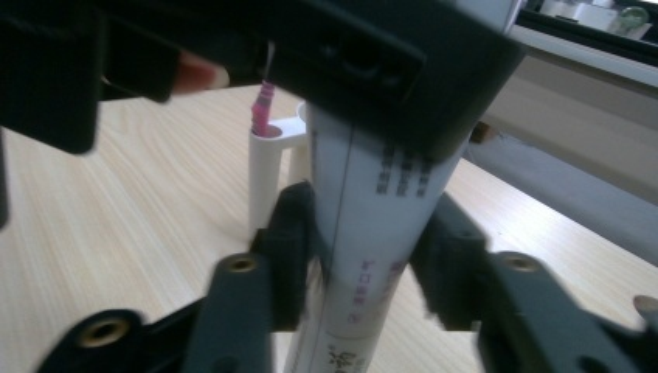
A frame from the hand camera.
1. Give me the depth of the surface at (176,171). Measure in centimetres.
31.7 centimetres.
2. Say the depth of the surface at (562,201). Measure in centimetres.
192.4 centimetres.
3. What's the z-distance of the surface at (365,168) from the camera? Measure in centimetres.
6.3 centimetres.
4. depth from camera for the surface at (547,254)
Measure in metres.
0.334 metres.
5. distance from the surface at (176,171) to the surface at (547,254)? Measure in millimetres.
370 millimetres.
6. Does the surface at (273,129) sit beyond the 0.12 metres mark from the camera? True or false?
True.
